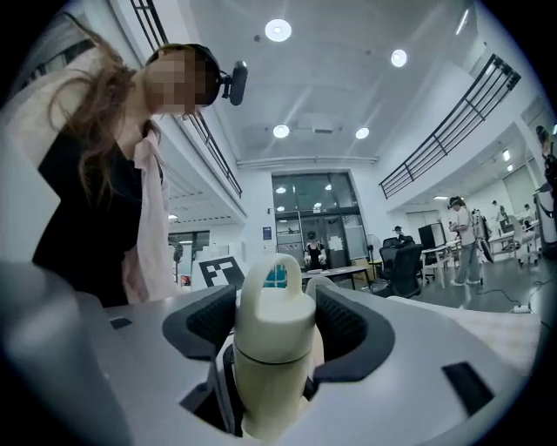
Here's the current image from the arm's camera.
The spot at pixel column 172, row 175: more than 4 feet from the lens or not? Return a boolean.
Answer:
true
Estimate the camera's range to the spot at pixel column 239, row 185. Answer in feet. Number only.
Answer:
16.5
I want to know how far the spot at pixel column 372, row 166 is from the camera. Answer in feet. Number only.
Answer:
16.8
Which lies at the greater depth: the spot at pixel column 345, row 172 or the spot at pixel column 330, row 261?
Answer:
spot at pixel column 345, row 172
